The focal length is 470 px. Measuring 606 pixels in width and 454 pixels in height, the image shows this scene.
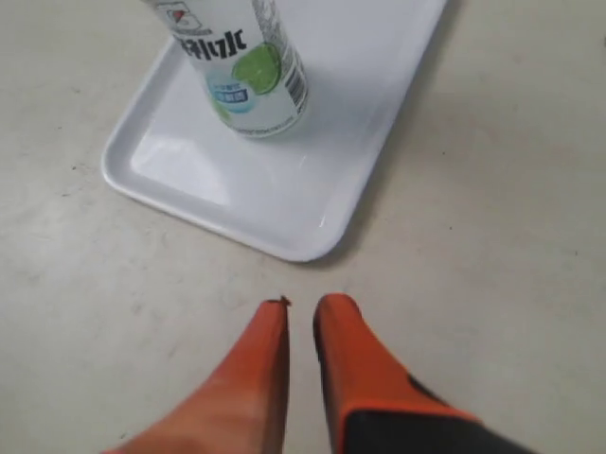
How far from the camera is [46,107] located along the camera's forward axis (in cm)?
40.5

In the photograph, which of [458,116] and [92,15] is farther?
[92,15]

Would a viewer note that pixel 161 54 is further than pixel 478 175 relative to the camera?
Yes

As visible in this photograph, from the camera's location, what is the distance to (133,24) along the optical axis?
425 millimetres

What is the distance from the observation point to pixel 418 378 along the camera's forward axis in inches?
11.00

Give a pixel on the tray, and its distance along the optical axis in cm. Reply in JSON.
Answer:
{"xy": [285, 213], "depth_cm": 33.1}

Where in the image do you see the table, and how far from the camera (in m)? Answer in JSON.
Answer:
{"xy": [86, 285], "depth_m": 0.337}

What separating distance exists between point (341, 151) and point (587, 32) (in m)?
0.202

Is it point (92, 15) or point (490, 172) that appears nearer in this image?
point (490, 172)

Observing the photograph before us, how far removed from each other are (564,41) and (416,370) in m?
0.264

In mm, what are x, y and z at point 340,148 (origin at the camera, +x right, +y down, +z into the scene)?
(29, -44, 352)

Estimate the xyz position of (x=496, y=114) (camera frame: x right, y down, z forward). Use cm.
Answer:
(14.0, -6.6, 33.8)

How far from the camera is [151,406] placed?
299 mm

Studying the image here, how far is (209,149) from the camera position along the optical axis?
1.193 ft

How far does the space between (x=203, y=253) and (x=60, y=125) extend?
17.9 cm

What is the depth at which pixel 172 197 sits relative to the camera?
35.0 centimetres

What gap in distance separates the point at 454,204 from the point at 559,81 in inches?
4.78

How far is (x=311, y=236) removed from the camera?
32.1 centimetres

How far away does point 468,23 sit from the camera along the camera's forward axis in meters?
0.370
